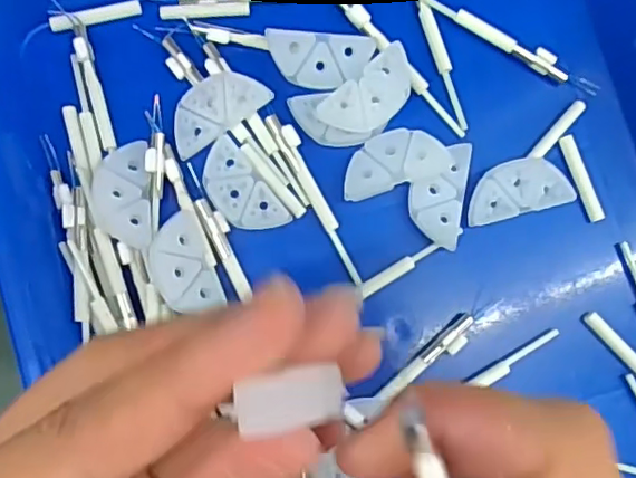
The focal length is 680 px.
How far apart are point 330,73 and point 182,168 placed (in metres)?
0.065

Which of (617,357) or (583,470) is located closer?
(583,470)

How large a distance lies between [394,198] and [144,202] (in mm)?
90

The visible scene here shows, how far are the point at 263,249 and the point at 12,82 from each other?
10.8 centimetres

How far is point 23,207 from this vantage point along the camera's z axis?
23.5 centimetres

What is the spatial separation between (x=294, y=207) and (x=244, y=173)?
0.022 m

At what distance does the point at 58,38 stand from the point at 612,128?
0.211 m

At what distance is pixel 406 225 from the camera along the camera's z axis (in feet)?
0.822

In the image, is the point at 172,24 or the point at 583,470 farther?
the point at 172,24

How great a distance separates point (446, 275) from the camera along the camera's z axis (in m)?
0.251

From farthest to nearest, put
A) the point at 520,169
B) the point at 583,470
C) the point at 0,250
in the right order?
the point at 520,169
the point at 0,250
the point at 583,470

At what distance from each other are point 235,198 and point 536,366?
12.5 centimetres

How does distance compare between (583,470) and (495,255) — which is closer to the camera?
(583,470)

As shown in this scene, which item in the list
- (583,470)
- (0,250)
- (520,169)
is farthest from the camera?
(520,169)

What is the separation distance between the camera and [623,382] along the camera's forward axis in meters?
0.248

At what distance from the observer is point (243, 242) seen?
0.816ft

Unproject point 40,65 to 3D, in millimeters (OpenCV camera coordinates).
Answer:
(-103, -65, 252)

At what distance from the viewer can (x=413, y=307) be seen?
25.0 cm

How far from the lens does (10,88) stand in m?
0.241

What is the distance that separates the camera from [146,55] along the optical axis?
0.252 m

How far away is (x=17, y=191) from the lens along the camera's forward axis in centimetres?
23.5

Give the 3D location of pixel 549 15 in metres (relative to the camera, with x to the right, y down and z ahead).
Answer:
(0.088, -0.085, 0.258)

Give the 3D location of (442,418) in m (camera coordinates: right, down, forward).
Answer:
(0.024, 0.034, 0.130)
